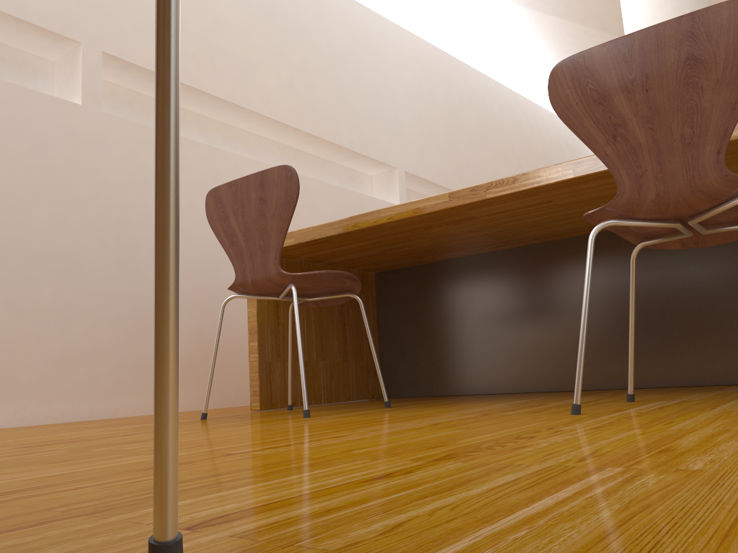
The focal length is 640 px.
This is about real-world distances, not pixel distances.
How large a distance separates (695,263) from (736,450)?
5.46 feet

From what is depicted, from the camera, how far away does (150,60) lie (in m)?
2.78

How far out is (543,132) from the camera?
6.65 meters

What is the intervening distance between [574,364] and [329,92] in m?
2.26

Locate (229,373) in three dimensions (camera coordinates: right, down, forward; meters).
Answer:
(-0.63, 0.44, 2.88)

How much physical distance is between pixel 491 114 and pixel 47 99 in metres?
4.05

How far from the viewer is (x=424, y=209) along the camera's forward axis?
1.88 metres

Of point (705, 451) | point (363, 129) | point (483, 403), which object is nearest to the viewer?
point (705, 451)

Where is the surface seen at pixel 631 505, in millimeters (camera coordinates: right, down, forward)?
(165, 144, 400)

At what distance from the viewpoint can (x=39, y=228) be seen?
7.50 feet

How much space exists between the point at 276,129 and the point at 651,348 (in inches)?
88.7

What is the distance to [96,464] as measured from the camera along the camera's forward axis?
83 centimetres

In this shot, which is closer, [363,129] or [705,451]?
[705,451]

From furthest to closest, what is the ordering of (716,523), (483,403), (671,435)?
(483,403) → (671,435) → (716,523)

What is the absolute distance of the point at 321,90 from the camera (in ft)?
12.2

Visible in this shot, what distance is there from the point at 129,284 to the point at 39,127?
663 mm

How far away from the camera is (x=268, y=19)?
3.44m

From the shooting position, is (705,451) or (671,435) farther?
(671,435)

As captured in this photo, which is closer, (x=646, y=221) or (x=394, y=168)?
(x=646, y=221)

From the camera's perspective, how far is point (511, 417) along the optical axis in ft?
3.93

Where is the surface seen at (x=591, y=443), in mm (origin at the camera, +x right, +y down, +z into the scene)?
(256, 192, 735)

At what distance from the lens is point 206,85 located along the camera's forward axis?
3019mm

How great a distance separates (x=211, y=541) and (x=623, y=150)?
3.53 feet
